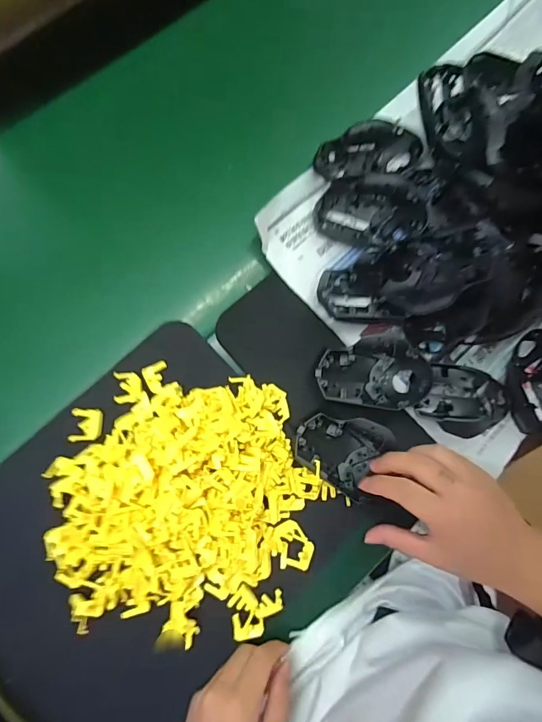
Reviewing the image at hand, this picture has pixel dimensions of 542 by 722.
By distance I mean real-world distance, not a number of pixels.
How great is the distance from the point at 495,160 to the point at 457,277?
0.357 ft

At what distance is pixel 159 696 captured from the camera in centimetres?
48.3

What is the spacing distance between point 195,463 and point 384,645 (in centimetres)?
24.7

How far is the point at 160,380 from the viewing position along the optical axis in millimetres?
410

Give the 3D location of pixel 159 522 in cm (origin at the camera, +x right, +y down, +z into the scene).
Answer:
(-9.7, 14.0, 35.3)

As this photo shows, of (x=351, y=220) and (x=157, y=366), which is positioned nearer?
(x=157, y=366)

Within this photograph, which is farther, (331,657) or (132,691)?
(132,691)

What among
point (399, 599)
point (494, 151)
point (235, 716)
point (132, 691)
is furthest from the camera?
point (132, 691)

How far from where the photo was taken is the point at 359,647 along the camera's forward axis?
38.8 cm

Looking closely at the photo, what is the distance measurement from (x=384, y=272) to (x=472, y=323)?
10.2cm

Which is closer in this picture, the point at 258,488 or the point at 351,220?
the point at 258,488

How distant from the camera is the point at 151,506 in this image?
36.7cm

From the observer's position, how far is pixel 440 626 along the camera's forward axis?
0.384 metres

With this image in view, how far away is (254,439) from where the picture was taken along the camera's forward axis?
1.313 ft

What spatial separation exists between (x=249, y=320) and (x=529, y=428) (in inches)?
13.18

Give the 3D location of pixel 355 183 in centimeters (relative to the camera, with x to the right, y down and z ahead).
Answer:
(8.9, -18.8, 43.0)

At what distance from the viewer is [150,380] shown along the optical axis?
409 millimetres

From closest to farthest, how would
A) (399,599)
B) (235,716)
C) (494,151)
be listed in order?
(235,716), (494,151), (399,599)

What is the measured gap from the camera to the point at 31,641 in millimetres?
426

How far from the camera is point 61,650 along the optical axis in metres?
0.443

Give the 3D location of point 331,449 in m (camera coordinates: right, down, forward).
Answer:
(0.063, 0.093, 0.424)

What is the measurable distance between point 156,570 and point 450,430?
0.328m

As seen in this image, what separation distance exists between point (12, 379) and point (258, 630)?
871 millimetres
